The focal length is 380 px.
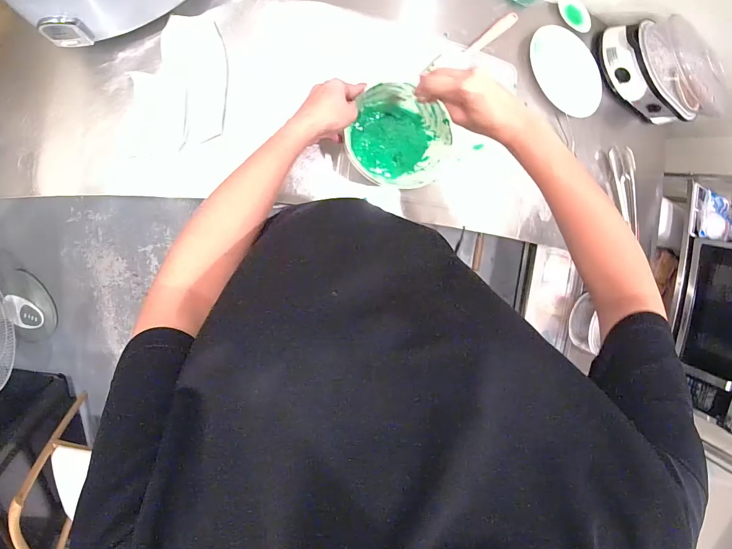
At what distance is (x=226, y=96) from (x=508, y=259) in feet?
4.543

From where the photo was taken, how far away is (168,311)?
0.264 meters

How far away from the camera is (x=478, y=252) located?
1153 mm

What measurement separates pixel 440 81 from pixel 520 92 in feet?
1.288

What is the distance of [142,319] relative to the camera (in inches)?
10.16

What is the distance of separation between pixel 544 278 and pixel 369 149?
1019 millimetres

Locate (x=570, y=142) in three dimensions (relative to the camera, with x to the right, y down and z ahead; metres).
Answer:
(0.401, -0.277, 0.651)

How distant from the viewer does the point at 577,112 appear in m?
0.628

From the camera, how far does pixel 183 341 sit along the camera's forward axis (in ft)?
0.786

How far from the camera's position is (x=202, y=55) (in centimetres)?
44.5

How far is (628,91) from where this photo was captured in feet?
2.115

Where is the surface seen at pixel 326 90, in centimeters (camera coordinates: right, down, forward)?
(-4.6, -20.8, 39.3)

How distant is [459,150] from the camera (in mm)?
585

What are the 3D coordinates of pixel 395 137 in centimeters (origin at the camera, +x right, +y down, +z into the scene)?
(4.1, -20.3, 53.4)

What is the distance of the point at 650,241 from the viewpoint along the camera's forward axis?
836 mm
